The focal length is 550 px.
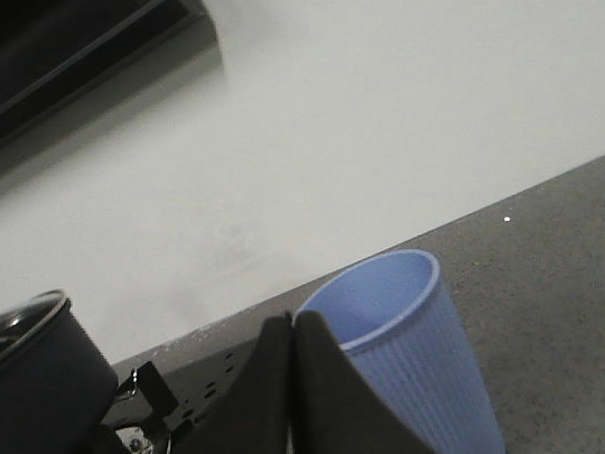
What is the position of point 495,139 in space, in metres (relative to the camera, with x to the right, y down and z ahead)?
(0.193, -0.087, 0.549)

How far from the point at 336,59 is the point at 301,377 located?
49.5 cm

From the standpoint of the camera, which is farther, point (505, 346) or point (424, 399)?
point (505, 346)

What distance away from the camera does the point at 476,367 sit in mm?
271

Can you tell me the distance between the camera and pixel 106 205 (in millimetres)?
648

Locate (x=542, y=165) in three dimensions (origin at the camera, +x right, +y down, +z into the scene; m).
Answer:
(0.240, -0.062, 0.552)

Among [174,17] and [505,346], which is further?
[174,17]

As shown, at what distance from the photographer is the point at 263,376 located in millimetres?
86

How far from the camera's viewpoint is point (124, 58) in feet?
1.694

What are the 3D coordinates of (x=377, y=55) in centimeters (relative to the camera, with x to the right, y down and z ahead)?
(7.3, -16.9, 53.6)

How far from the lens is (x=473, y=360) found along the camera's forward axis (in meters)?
0.266

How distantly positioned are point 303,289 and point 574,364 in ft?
1.132

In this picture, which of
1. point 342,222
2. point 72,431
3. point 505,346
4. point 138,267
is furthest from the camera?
point 138,267

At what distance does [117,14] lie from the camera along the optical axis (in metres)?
0.521

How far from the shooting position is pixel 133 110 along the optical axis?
598 millimetres

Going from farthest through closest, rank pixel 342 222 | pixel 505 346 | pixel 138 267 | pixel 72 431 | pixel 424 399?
pixel 138 267, pixel 342 222, pixel 72 431, pixel 505 346, pixel 424 399

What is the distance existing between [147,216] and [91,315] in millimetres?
168

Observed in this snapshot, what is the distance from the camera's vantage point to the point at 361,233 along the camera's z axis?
0.609m

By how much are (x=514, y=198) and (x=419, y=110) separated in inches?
5.10

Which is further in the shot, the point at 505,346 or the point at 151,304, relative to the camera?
the point at 151,304

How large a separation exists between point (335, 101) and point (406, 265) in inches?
11.81

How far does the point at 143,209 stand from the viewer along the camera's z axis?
2.104 feet

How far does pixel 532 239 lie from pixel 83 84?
1.440 ft
